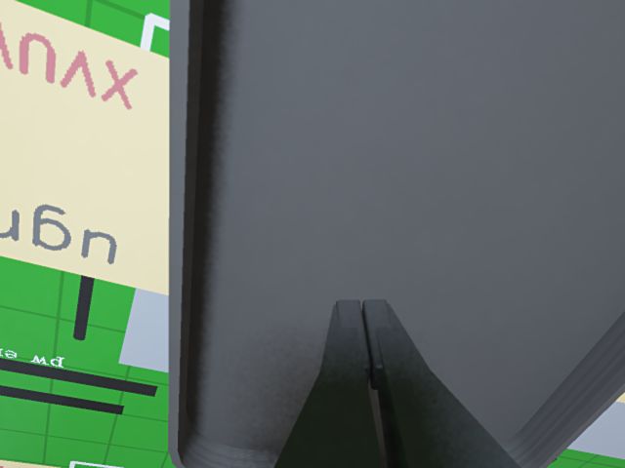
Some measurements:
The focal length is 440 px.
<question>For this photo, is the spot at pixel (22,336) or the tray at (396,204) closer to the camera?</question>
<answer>the tray at (396,204)</answer>
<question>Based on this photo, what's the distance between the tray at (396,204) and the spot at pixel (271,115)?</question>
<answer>4.8 cm</answer>
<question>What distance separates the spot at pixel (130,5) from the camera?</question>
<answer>10.3 cm</answer>
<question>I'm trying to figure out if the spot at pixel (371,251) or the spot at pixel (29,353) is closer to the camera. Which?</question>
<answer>the spot at pixel (371,251)</answer>
